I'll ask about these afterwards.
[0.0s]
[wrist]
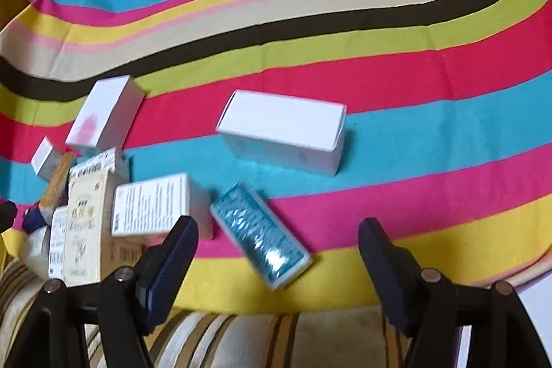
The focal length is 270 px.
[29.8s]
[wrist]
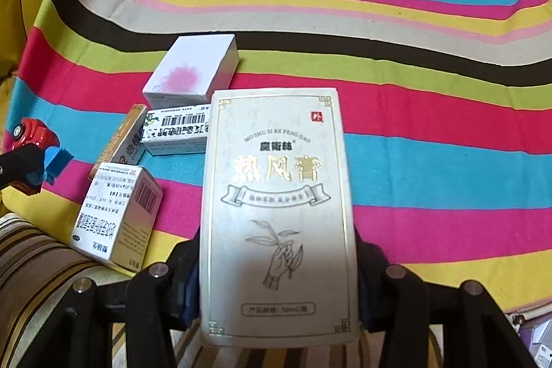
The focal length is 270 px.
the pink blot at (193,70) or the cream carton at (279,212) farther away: the pink blot
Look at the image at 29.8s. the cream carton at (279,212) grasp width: 5.0 centimetres
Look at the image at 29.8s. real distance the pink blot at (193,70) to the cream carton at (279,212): 18.5 centimetres
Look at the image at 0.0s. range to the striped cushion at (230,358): 11.6 centimetres
